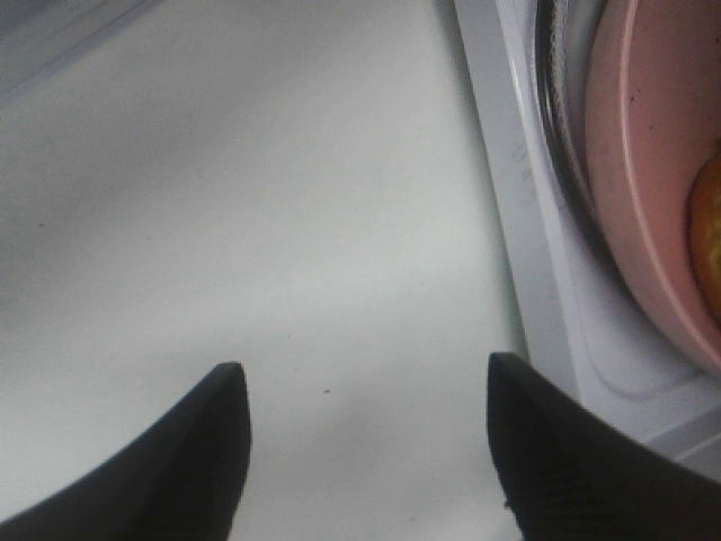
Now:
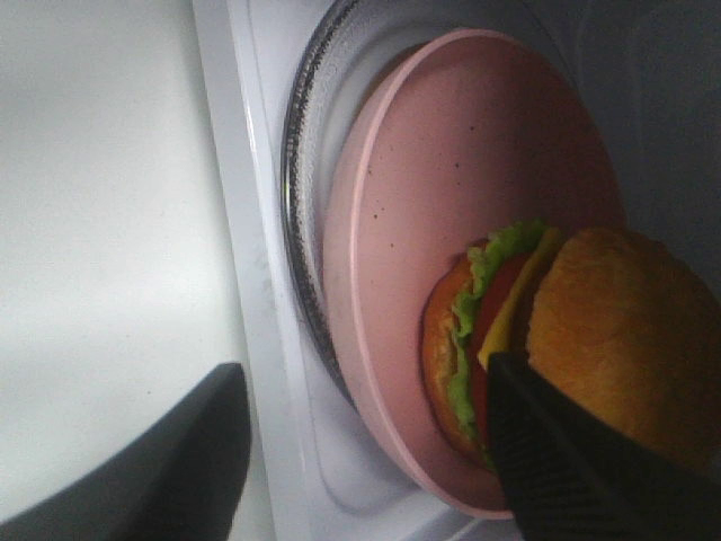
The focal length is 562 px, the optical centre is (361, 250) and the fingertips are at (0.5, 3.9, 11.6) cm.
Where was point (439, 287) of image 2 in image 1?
[707, 169]
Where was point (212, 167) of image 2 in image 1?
[461, 78]
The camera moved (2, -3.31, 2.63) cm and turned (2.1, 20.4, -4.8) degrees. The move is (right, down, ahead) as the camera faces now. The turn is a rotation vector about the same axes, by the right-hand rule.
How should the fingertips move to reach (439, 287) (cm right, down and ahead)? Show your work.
Match in image 1: (707, 169)
Lens distortion: small
With the camera's turn undone = (707, 169) rotated by (-2.1, -20.4, 4.8) degrees = (476, 217)
Disparity in y = 217 - 287 = -70 px
Pixels from centre = 217 - 250 = -33 px
Depth = (focal length × move down - pixels from centre × move ahead) / disparity = (562 × (-3.31) - (-33) × 2.63) / (-70) = (-1860.22 - (-86.79)) / (-70) = -1773.43 / (-70) = 25.3 cm
Right of the camera = (x - centre x) × depth / focal length = (439 - 361) × 25.3 / 562 = 3.5 cm
Down from the camera = (y - centre y) × depth / focal length = (287 - 250) × 25.3 / 562 = 1.7 cm
Offset = (right, down, depth) - fingertips = (3.5, 1.7, 25.3) - (0.5, 3.9, 11.6) = (3.0, -2.2, 13.7) cm
Would closing now pinch that exact spot? no
